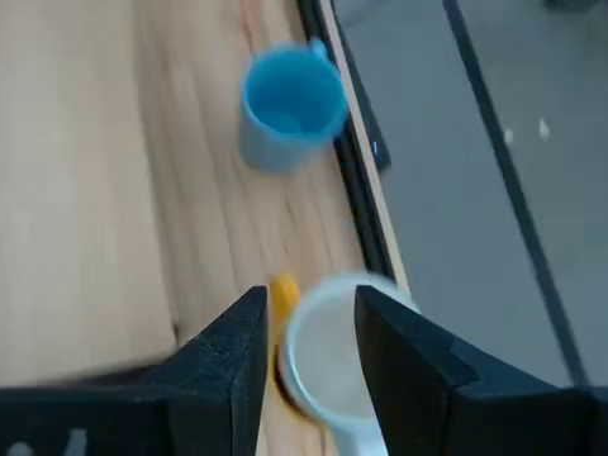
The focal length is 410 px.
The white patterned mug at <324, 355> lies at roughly 23 cm from the camera.
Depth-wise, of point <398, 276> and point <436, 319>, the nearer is point <398, 276>.
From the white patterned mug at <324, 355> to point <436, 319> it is 127 cm.
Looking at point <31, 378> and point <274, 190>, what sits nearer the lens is point <31, 378>.
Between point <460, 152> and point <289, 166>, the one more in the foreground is point <289, 166>.
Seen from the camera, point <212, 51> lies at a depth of 44 cm.
